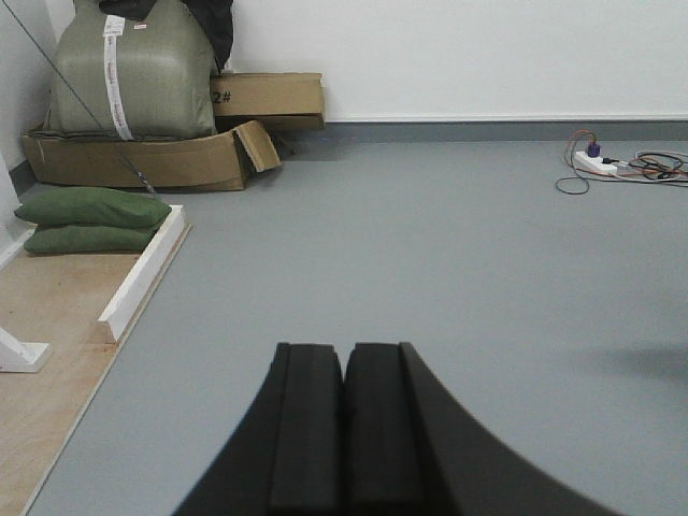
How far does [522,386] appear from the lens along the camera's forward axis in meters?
1.30

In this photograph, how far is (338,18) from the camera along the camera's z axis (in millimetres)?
2427

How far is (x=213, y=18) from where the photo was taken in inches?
88.74

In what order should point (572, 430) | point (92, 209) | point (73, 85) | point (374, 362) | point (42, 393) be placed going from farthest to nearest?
point (73, 85) > point (92, 209) > point (42, 393) > point (572, 430) > point (374, 362)

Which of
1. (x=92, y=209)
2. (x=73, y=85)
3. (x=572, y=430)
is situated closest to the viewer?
(x=572, y=430)

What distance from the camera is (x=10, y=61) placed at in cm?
222.1

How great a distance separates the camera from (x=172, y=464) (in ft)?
3.72

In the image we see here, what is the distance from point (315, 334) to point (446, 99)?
159.7cm

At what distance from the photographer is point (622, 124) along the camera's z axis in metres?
2.62

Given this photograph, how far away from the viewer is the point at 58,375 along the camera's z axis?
53.18 inches

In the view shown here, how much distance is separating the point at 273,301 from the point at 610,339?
0.94 m

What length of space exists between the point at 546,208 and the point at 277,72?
1.39 meters

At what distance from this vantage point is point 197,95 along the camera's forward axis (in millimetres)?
2125

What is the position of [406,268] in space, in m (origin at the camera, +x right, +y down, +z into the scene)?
(0.206, 0.093, 1.746)

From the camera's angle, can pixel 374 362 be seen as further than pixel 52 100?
No

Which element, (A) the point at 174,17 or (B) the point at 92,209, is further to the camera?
(A) the point at 174,17

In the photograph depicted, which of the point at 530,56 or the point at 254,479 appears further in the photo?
the point at 530,56

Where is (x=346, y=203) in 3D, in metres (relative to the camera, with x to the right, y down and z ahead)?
(0.010, -0.147, 2.151)

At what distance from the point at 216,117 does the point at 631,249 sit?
68.69 inches

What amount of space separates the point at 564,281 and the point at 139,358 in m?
1.27

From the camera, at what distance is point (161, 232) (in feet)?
5.91

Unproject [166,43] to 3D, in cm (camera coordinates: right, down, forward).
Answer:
(-69.2, -76.4, 208.7)

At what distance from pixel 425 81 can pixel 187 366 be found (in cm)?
179.3
